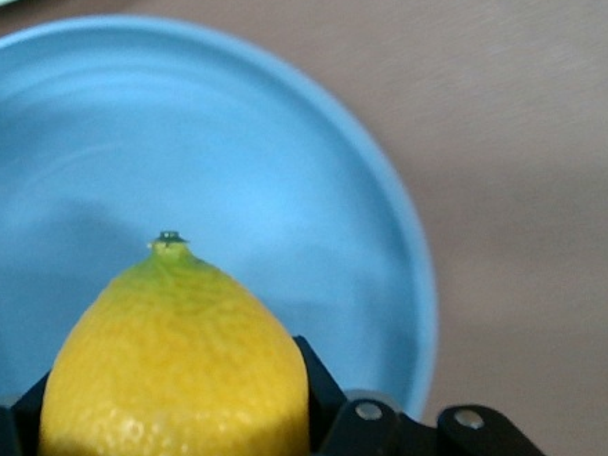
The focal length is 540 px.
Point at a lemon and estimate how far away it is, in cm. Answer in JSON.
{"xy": [176, 387], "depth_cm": 10.2}
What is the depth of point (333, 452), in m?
0.09
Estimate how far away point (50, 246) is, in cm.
19.0
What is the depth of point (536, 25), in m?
0.18
